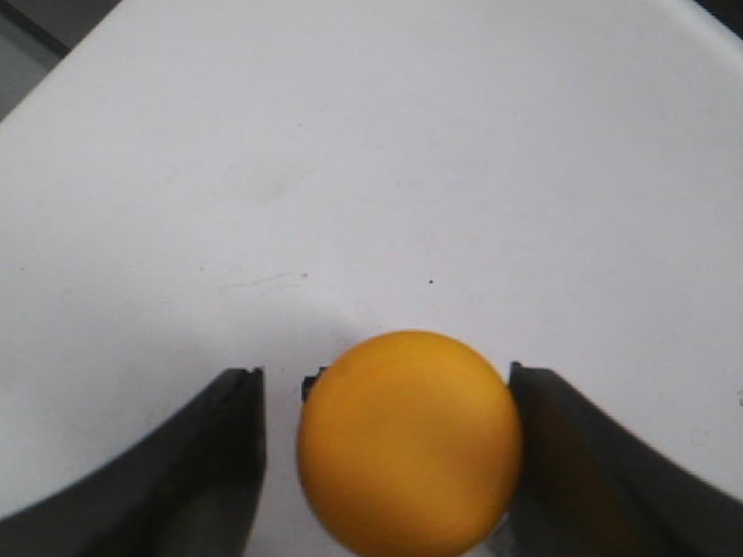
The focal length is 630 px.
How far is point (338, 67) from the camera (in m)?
0.201
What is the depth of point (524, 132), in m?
0.213
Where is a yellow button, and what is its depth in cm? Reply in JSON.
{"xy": [412, 428], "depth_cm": 10.3}
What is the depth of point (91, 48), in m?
0.183
